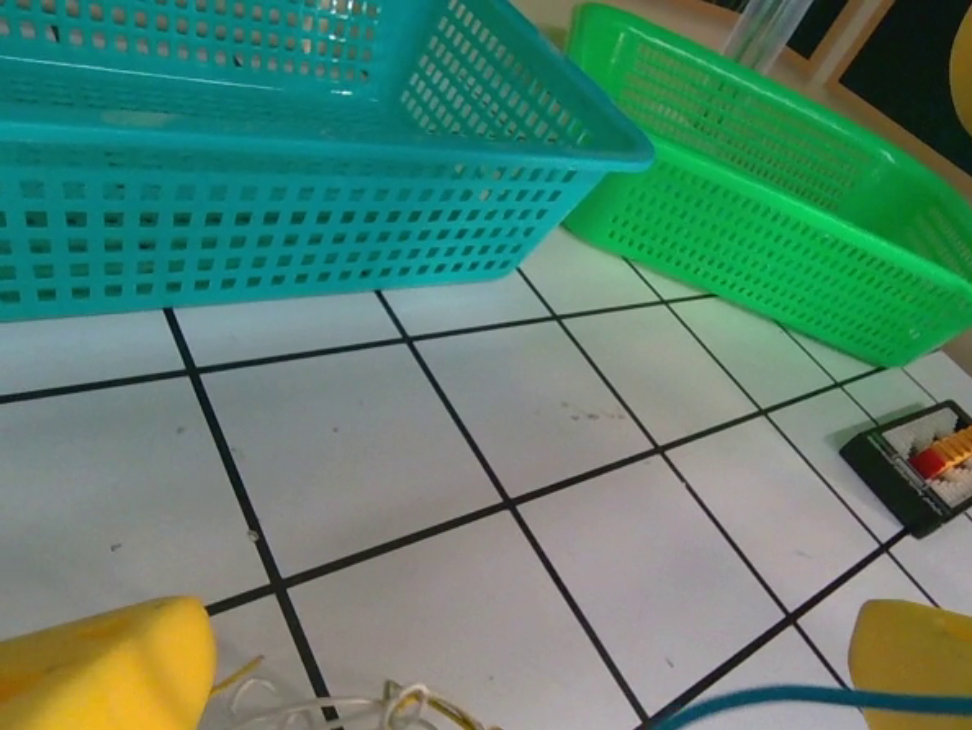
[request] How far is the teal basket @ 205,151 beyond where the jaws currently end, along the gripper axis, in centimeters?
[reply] 15.0 cm
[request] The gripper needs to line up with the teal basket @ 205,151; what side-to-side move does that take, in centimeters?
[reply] left by 10.3 cm
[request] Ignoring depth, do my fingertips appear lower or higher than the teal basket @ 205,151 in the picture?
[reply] lower
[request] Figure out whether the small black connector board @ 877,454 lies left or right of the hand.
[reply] right
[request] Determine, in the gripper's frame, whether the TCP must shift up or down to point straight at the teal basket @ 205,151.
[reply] up
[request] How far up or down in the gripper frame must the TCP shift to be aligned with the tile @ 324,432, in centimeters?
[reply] down by 5.9 cm
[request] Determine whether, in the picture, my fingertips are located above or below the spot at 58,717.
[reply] above
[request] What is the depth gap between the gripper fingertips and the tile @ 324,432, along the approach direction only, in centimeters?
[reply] 16.2 cm
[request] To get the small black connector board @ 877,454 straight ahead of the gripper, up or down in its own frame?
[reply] down
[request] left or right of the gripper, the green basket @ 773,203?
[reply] right
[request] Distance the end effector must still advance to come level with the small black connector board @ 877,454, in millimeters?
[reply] 262 mm
